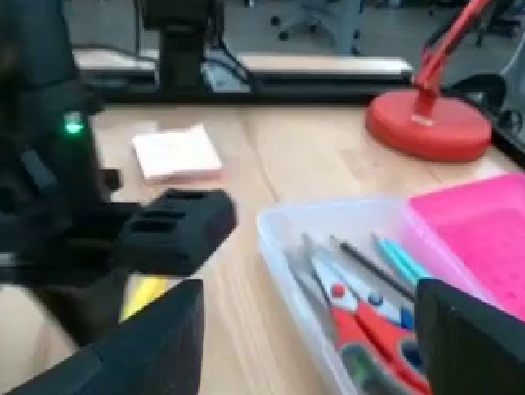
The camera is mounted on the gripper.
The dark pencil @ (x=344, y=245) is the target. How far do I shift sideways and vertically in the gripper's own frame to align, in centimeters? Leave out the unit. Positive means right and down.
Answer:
[5.9, 12.6]
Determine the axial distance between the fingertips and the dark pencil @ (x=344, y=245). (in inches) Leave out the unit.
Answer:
11.7
